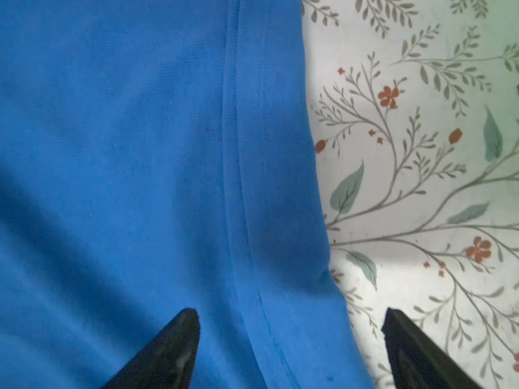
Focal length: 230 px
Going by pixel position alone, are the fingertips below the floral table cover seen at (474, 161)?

Yes.

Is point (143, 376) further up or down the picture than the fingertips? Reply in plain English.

In the picture, point (143, 376) appears further down.

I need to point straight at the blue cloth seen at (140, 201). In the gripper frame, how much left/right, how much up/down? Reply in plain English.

To line the gripper up with the blue cloth seen at (140, 201) in its own frame, it should move 8.2 cm left and 2.4 cm up.

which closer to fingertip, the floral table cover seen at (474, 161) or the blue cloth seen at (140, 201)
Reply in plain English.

Of the floral table cover seen at (474, 161) and the blue cloth seen at (140, 201), the fingers are closer to the blue cloth.

